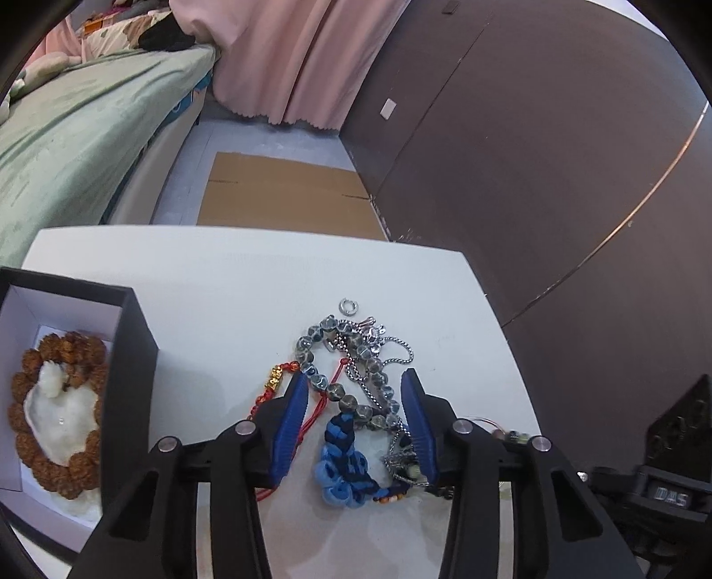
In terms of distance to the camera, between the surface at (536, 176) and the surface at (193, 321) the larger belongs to the surface at (536, 176).
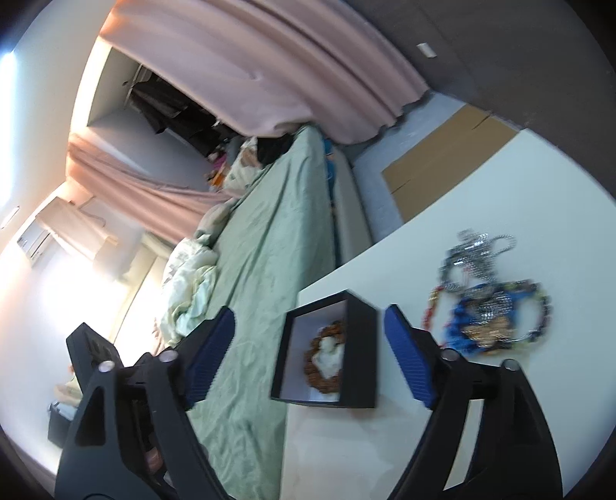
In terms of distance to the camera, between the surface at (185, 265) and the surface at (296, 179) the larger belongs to the surface at (185, 265).
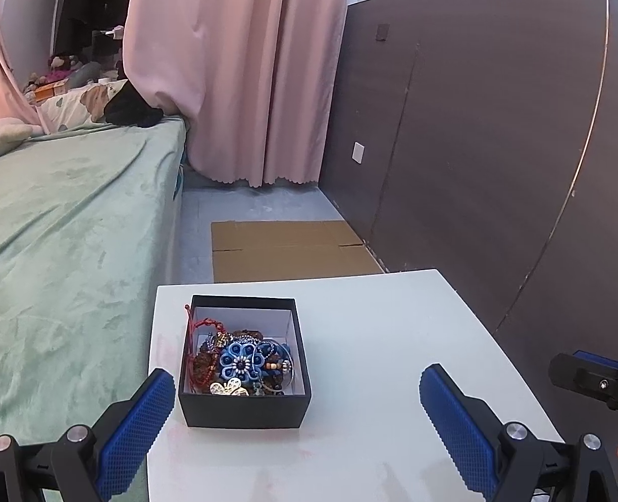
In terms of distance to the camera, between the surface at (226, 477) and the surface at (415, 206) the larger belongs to the surface at (415, 206).
